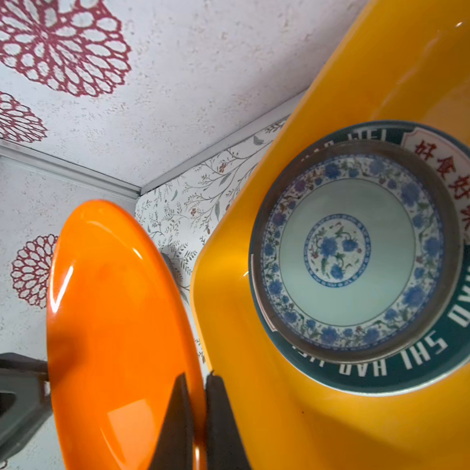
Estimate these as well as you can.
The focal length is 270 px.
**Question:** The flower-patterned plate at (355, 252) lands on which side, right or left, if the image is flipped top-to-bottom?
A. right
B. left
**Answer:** A

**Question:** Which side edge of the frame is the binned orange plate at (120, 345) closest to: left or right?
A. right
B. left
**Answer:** B

